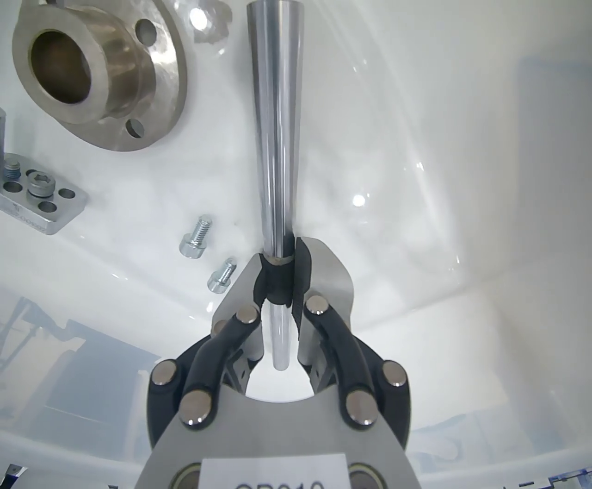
How far back from the lens is the polished steel rod @ <273, 139>? [cm] Number only. Answer: 8.0
How far back from the lens is the point at <347, 208>? [cm] Number only. Answer: 10.8
How far back from the lens is the flanged metal bushing @ <99, 69>? [cm] Number only. Answer: 6.1
How far back from the lens is the point at <355, 66>? [cm] Number only. Answer: 7.4
How far back from the lens is the point at <242, 182>? [cm] Number only. Answer: 10.0
How far back from the lens is the point at <294, 85>? [cm] Number only. Answer: 7.1
